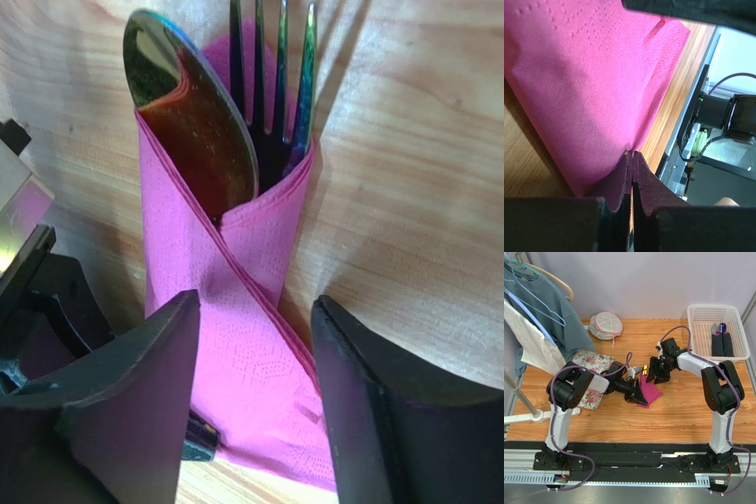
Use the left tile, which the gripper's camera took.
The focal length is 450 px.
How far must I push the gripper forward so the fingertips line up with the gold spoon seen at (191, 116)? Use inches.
It's 1.1 inches.
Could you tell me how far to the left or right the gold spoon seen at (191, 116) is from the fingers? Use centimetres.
1.8 centimetres left.
